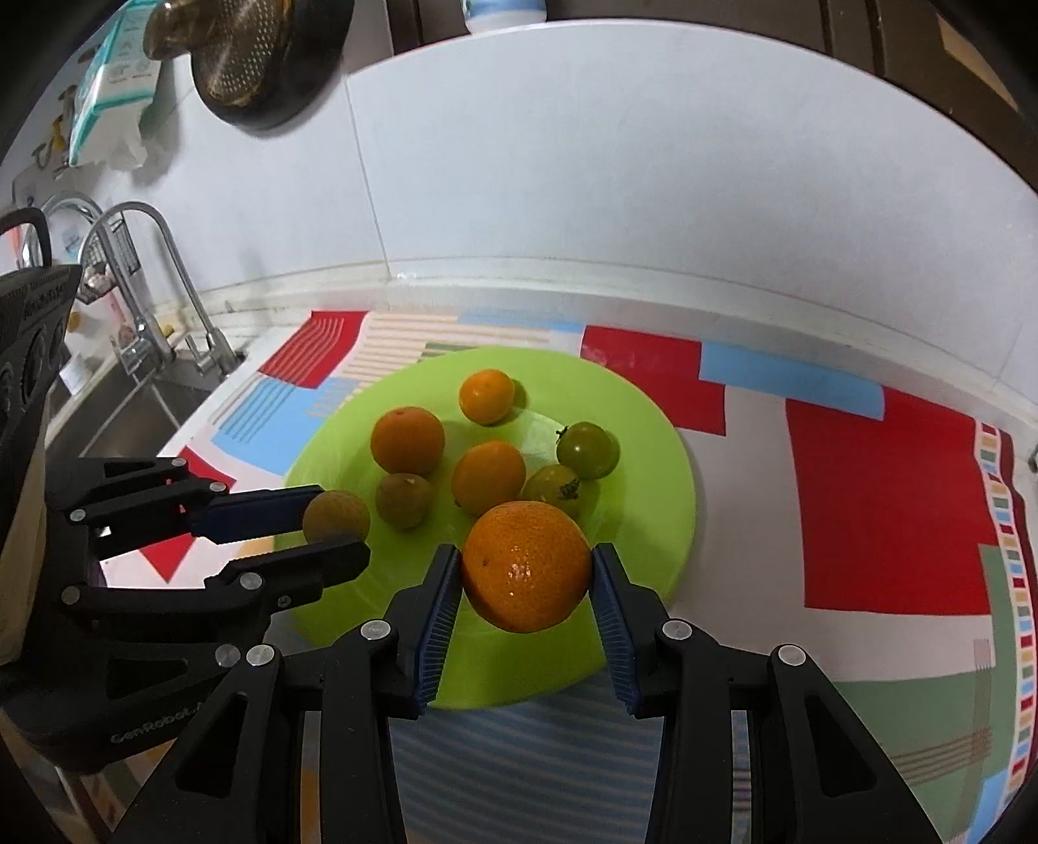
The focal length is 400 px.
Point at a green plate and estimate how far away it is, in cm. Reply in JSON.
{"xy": [643, 511], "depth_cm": 17.8}
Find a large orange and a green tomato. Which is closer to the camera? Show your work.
Large orange: pixel (527, 555), depth: about 10.4 cm
Green tomato: pixel (589, 449), depth: about 19.2 cm
Compare the depths: 10.4 < 19.2
Closer: large orange
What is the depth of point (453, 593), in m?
0.104
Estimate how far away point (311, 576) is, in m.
0.112
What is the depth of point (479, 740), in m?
0.126
